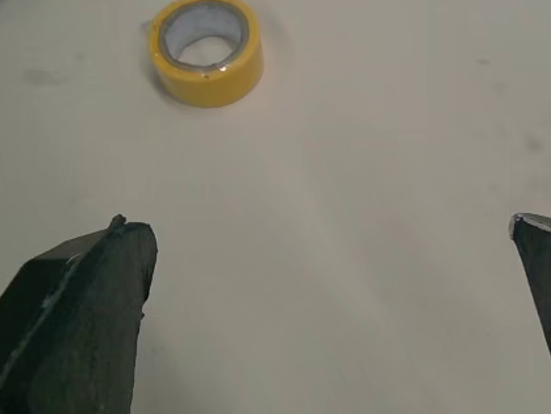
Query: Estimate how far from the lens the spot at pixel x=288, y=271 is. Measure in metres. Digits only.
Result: 0.173
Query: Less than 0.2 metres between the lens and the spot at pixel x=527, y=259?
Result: yes
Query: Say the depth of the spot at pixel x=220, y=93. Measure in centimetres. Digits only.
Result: 20.0
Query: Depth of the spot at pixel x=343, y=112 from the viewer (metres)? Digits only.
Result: 0.199
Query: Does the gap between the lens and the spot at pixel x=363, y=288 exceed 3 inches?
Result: yes
